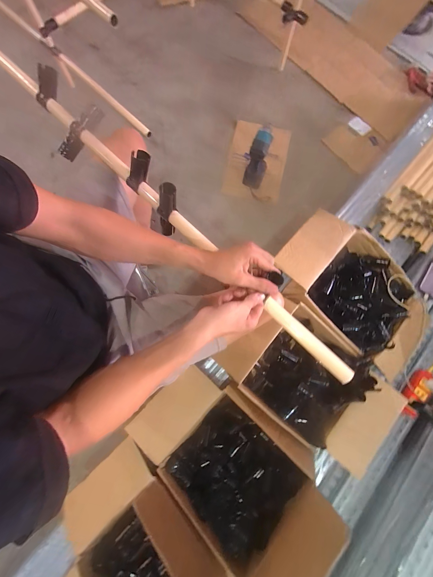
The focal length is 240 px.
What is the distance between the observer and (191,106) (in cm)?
113.1

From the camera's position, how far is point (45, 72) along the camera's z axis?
1.698 feet

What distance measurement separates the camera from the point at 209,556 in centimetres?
54.7

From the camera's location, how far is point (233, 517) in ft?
1.982

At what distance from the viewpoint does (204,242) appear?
18.76 inches

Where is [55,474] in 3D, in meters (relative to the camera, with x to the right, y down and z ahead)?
(-0.169, 0.196, 0.254)

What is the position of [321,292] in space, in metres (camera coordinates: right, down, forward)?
(0.331, 0.013, 0.758)

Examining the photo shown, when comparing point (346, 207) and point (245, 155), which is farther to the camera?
point (245, 155)

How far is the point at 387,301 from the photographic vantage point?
2.440 ft

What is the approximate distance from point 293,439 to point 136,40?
1877 millimetres

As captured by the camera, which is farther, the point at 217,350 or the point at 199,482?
the point at 199,482

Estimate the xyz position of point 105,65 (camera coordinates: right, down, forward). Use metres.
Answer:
(-0.542, -1.094, 1.180)

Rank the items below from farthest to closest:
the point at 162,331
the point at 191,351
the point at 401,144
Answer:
1. the point at 401,144
2. the point at 162,331
3. the point at 191,351

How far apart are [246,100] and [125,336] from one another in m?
1.356

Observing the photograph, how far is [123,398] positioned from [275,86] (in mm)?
1553

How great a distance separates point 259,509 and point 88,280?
2.243 ft

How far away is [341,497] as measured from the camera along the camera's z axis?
723mm

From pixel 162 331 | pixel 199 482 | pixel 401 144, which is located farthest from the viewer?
pixel 401 144

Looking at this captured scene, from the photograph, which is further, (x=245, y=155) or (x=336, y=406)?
(x=245, y=155)

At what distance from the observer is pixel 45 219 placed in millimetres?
338

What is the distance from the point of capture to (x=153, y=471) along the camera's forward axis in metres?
0.648

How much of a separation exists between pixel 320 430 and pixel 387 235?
2.522 feet

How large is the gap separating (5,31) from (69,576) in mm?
2195
